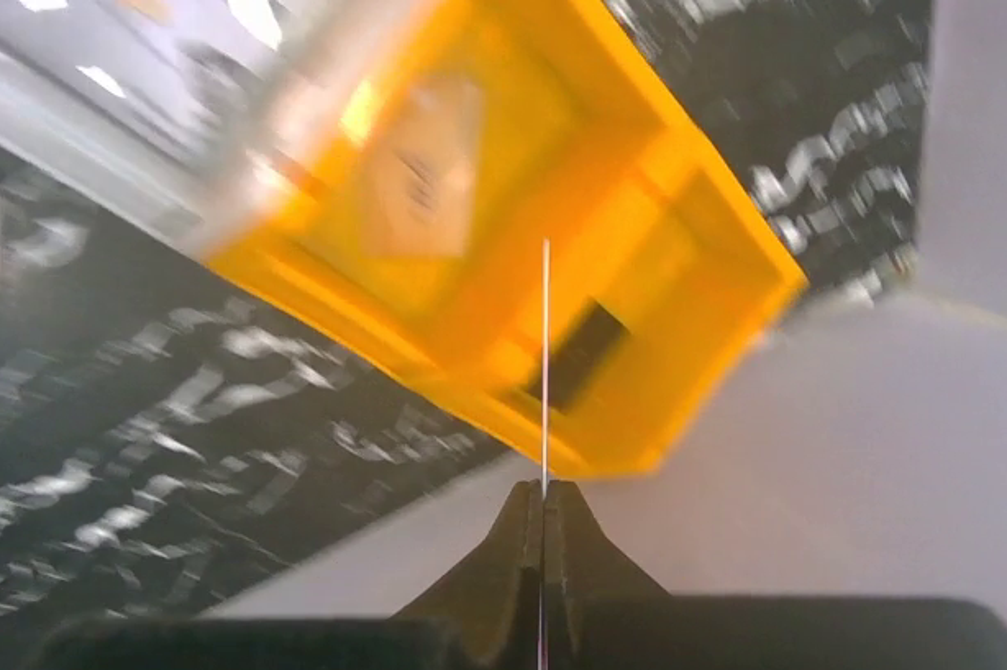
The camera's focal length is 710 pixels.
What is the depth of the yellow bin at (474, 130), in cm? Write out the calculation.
Physical size ≈ 26.6 cm
Opposite edges: (290, 66), (750, 341)
Apparent size = √((750 - 290)² + (341 - 66)²) = 536 px
Distance = focal length × physical size / apparent size = 710 × 26.6 / 536 = 35.2 cm
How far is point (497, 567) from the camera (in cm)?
9.3
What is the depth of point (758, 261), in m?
0.392
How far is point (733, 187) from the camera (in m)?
0.342
